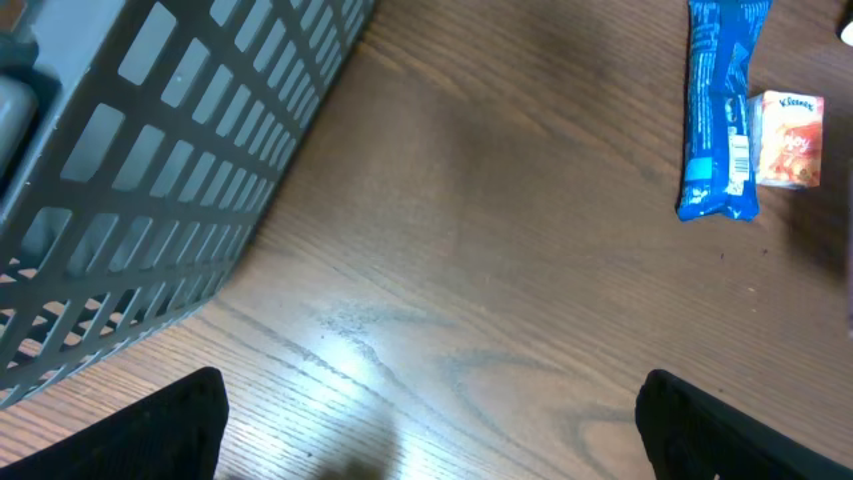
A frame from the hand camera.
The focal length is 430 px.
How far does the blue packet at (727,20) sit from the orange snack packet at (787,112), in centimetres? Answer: 9.1 cm.
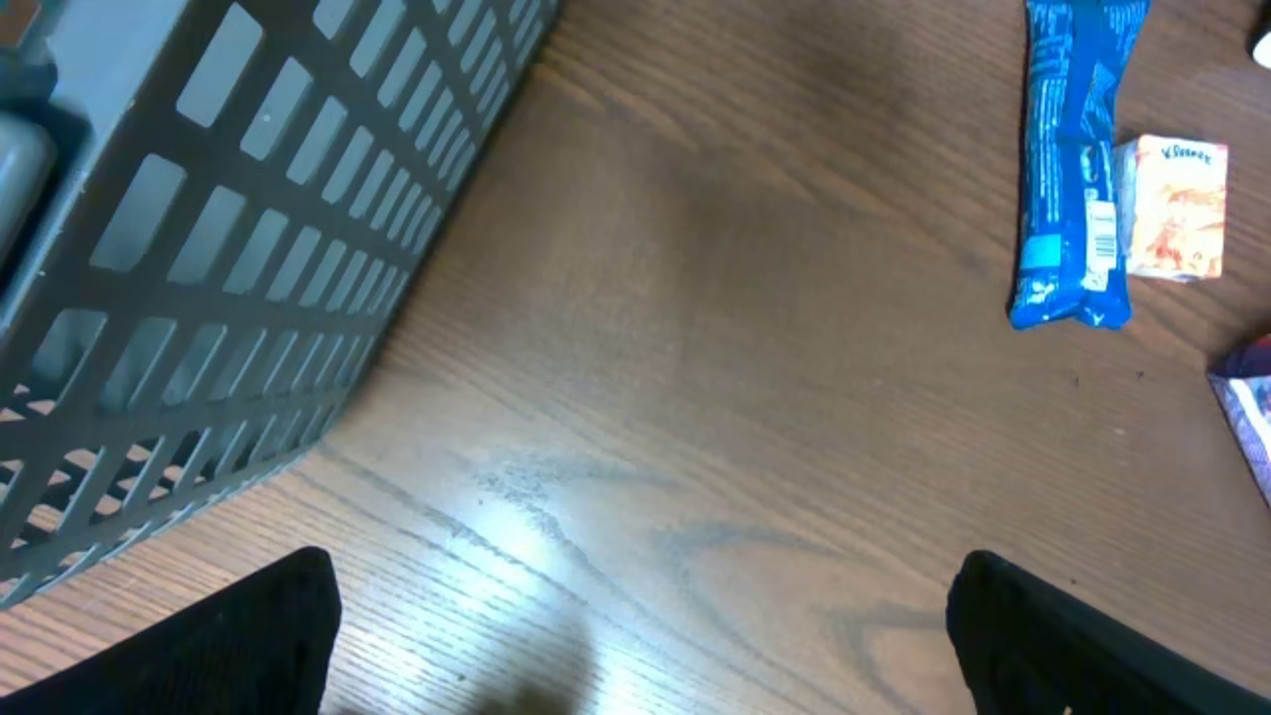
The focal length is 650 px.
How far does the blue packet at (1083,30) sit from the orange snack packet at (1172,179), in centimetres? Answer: 9.6 cm.
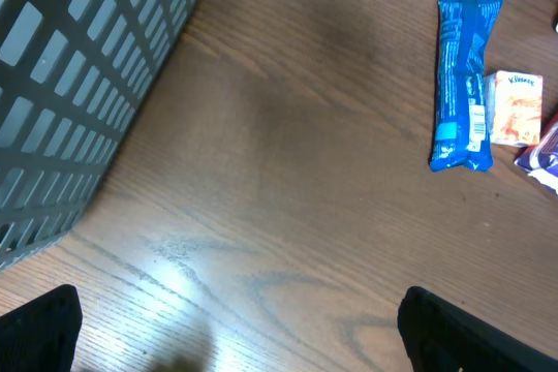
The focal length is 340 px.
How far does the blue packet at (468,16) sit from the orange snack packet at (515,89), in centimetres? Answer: 9.3 cm.
